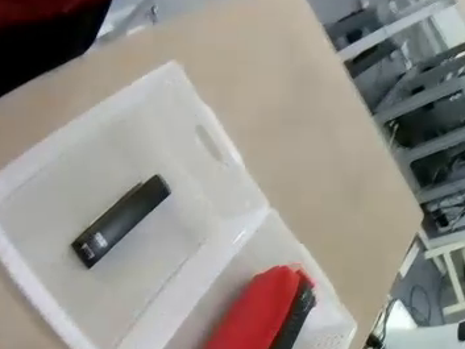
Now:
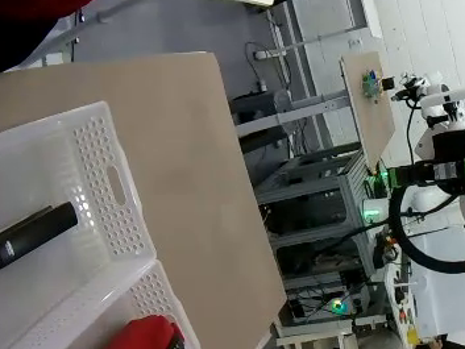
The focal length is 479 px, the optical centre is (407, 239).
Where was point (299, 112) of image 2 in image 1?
[406, 20]
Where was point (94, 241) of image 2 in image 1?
[198, 204]
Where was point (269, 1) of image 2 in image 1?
out of view
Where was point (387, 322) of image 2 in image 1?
out of view
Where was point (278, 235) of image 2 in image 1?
[410, 148]
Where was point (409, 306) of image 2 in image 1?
out of view
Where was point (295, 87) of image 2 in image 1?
out of view
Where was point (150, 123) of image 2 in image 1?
[237, 68]
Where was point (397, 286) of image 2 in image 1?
out of view
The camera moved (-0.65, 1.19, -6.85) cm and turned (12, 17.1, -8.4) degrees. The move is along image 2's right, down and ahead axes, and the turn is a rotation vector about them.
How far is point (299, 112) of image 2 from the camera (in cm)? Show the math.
Match in image 1: (406, 20)
Lens distortion: too large to triangulate
Depth ≈ 222.6 cm
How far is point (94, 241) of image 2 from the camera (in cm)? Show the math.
Match in image 1: (198, 204)
Lens distortion: too large to triangulate
Depth ≈ 52.6 cm
